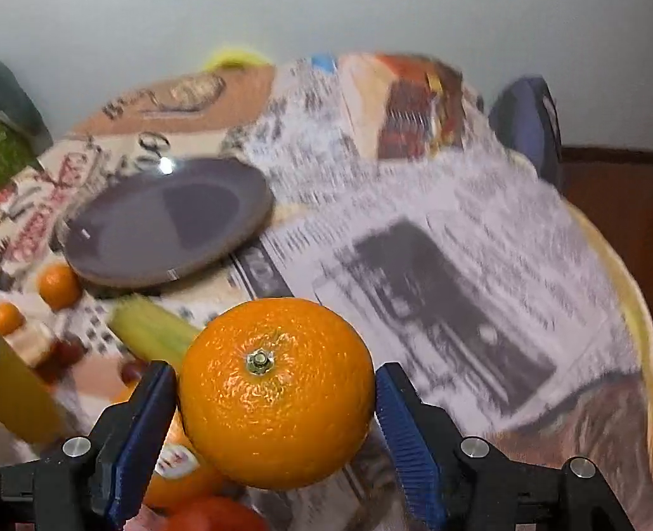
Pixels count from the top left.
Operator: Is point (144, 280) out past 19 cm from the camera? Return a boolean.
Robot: true
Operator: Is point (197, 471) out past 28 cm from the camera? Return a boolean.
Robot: false
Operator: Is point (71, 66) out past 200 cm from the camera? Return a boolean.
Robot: false
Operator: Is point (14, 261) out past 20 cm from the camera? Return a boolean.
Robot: true
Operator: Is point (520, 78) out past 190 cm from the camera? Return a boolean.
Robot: false
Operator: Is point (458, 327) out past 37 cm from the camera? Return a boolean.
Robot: false
